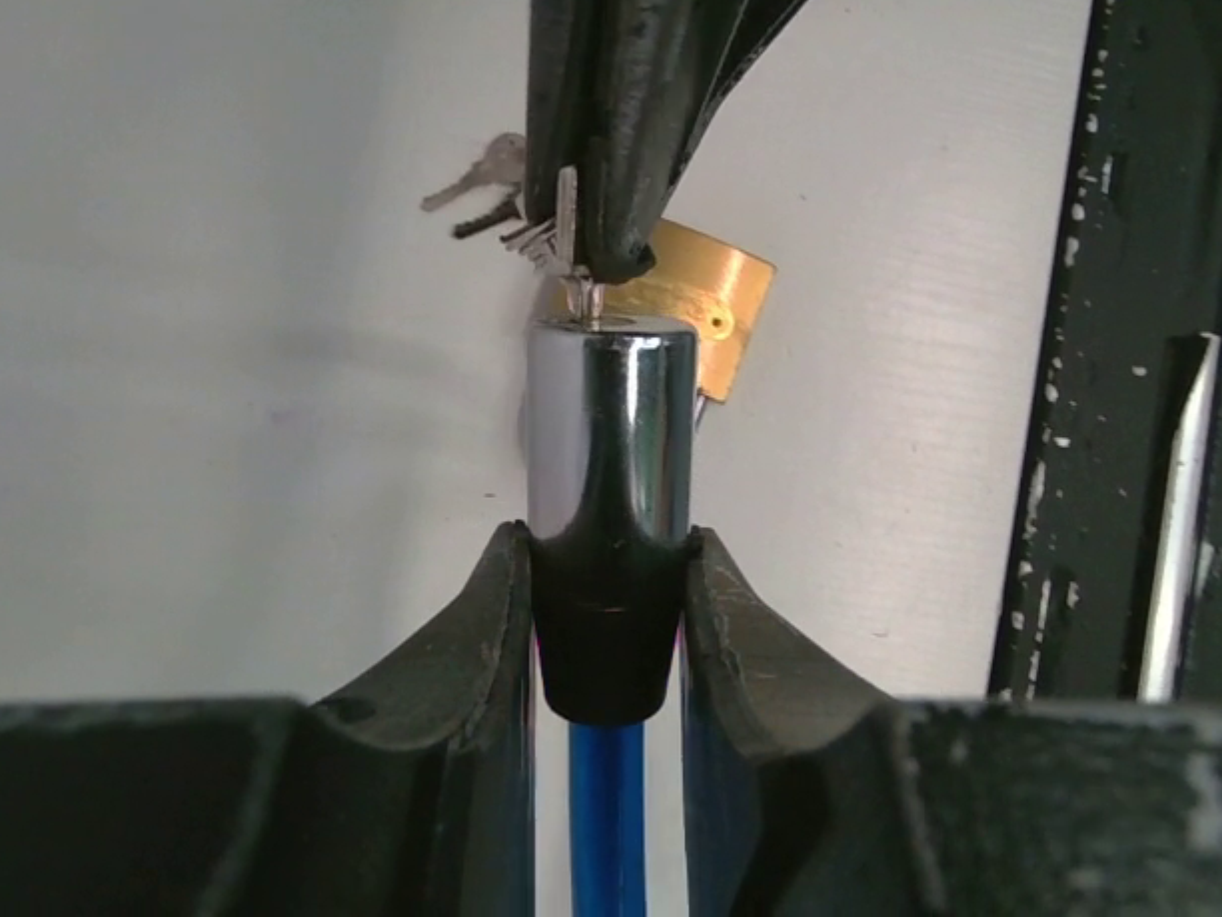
Q1. Figure out the length of the cylinder located at column 611, row 368. Give it in cm. Reply in plain English.
A1. That's around 6.0 centimetres.

Q2. the cylinder located at column 611, row 368, width
Give it in cm. Reply in plain English.
A2. Somewhere near 2.3 centimetres.

